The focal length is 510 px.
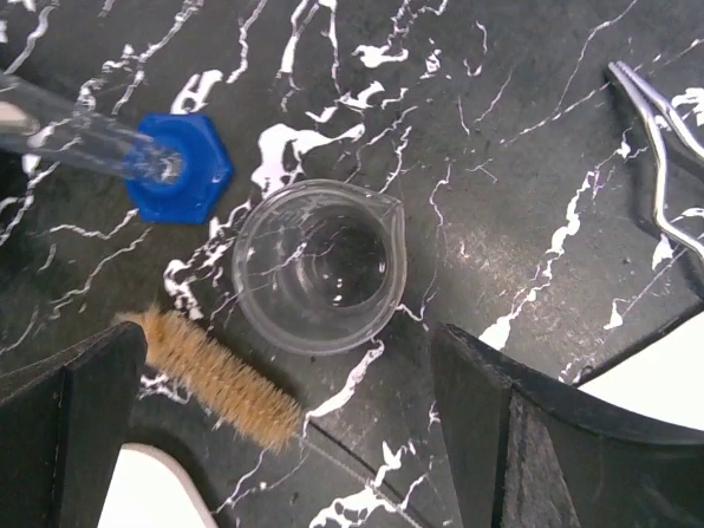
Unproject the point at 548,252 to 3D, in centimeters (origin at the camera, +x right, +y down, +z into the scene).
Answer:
(8.4, -0.5, 22.8)

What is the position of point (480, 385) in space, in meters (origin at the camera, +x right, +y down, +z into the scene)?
(0.026, 0.025, 0.107)

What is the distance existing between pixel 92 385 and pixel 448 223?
0.164 meters

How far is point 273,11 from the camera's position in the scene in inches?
9.31

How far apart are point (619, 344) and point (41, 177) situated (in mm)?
286

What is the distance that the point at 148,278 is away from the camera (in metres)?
0.248

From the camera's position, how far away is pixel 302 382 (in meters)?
0.241

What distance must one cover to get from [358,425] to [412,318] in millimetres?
57

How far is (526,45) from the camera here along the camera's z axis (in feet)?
0.741

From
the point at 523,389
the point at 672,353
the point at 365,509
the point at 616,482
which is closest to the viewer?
the point at 616,482

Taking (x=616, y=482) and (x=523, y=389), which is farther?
(x=523, y=389)

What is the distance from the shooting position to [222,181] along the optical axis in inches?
9.32

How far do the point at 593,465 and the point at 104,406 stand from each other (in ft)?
0.334

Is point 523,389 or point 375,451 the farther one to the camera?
point 375,451

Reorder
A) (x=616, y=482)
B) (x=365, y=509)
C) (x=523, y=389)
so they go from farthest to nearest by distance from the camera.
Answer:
1. (x=365, y=509)
2. (x=523, y=389)
3. (x=616, y=482)

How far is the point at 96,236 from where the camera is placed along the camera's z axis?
0.820ft

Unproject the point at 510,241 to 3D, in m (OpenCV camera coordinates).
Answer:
(0.069, -0.010, 0.229)

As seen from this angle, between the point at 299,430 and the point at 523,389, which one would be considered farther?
the point at 299,430

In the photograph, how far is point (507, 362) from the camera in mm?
109

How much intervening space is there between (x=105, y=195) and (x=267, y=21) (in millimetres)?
116

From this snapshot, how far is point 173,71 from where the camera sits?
24.3 cm

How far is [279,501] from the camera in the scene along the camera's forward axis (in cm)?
24.5

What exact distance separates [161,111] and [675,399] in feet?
0.861
